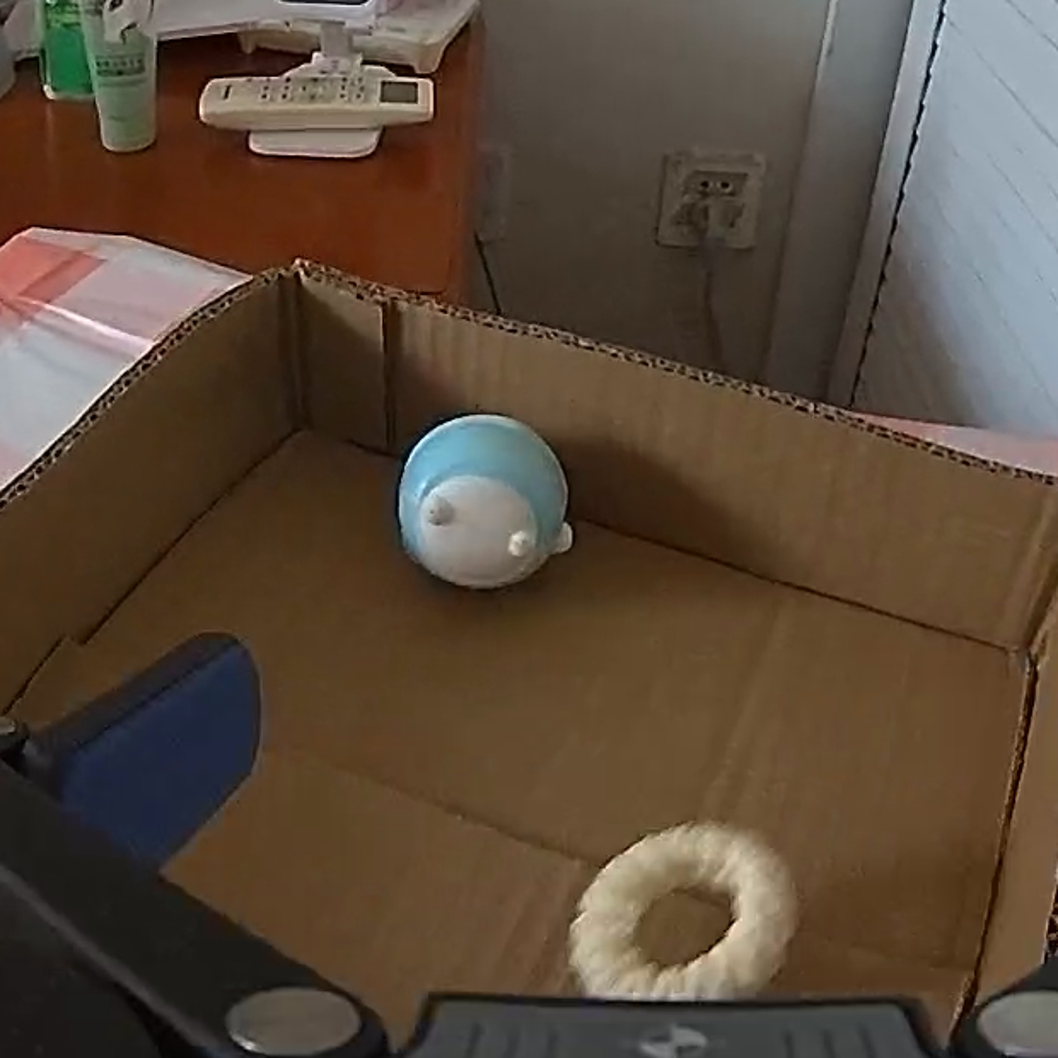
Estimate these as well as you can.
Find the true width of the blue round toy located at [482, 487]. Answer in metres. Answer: 0.045 m
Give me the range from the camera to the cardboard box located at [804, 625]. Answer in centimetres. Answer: 35.7 cm
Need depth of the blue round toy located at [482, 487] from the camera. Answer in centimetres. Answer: 33.0 cm
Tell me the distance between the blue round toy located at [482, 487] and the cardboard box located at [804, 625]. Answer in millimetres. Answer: 101 mm
